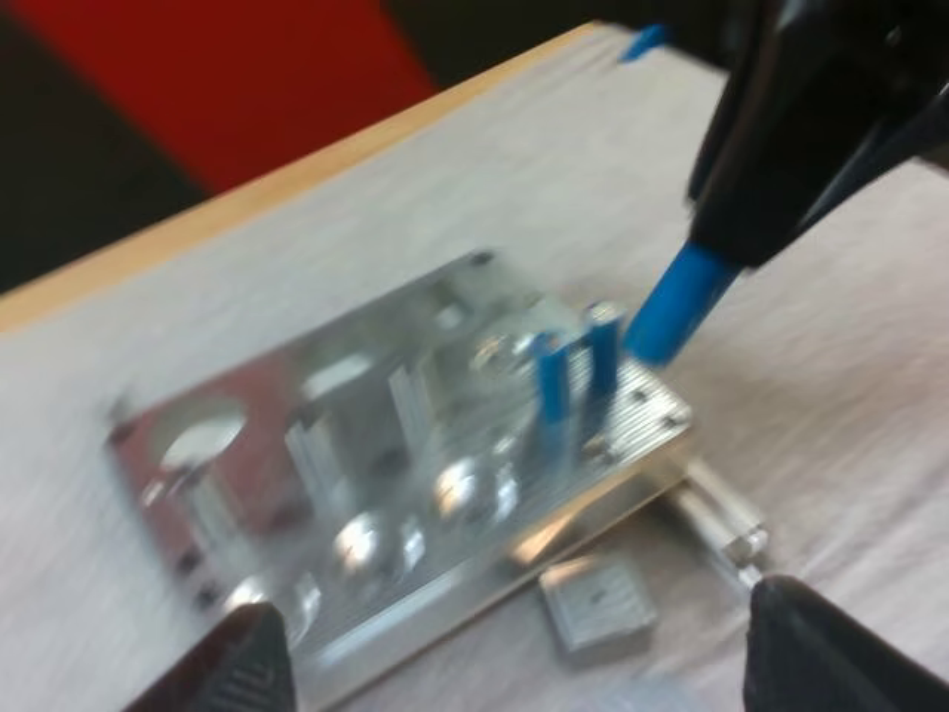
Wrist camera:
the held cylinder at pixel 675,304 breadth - 1.6 cm
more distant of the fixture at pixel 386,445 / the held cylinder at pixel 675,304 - The fixture
